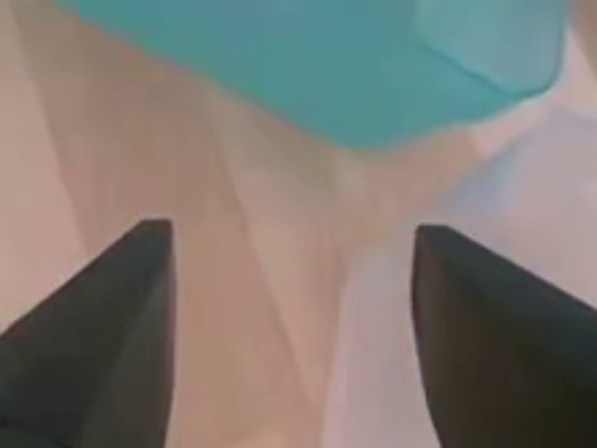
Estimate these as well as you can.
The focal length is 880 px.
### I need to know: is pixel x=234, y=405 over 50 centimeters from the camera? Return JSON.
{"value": false}

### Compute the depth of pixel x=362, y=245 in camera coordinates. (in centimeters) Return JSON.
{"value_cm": 27.3}

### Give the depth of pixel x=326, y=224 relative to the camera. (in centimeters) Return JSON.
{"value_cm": 26.9}

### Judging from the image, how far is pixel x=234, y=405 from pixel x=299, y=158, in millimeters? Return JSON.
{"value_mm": 77}

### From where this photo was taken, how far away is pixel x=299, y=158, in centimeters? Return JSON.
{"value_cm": 27.0}

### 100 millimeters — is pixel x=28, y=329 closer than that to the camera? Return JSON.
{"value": true}

